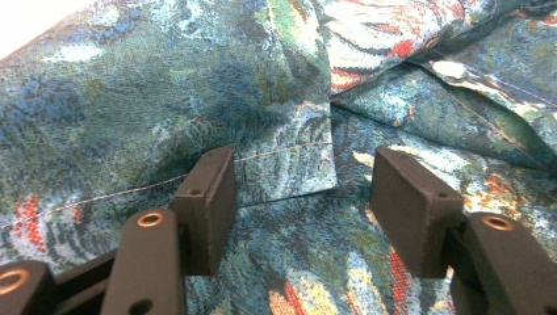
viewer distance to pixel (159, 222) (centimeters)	6.5
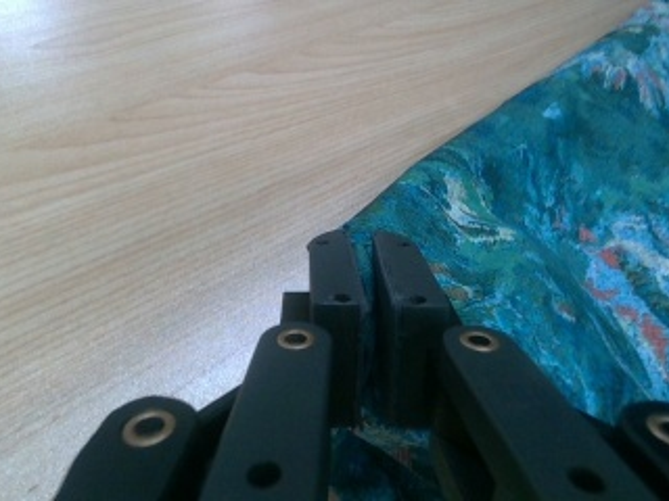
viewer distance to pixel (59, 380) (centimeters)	11.6
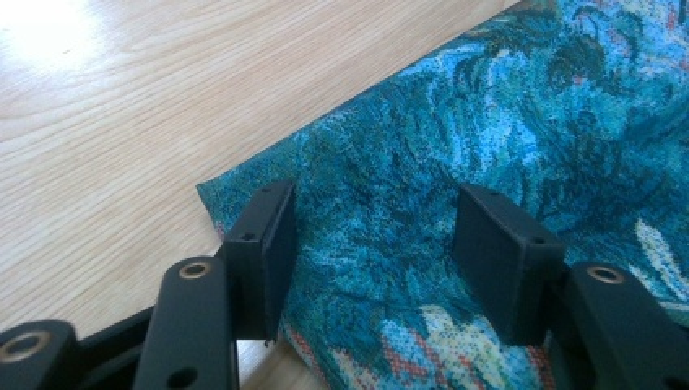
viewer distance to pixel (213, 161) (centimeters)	12.8
